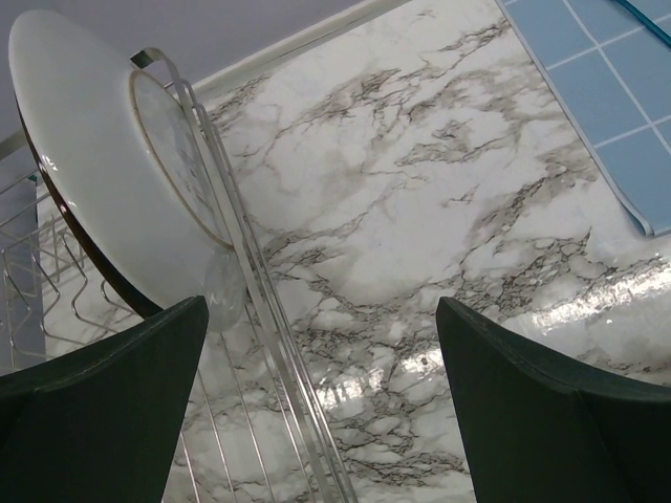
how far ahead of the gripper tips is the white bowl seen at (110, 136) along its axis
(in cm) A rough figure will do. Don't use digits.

nine centimetres

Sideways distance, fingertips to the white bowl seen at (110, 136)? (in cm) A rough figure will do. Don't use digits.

left ten centimetres

